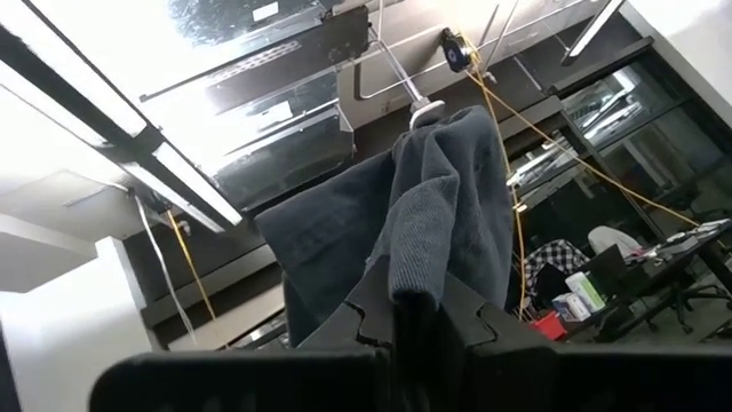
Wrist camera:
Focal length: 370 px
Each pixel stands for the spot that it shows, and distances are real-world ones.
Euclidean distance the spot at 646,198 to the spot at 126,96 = 15.9 feet
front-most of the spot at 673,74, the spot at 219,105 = the spot at 219,105
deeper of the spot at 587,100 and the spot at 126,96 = the spot at 587,100
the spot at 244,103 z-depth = 7.7 feet
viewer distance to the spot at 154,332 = 11.2 feet
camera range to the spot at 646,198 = 13.5 feet
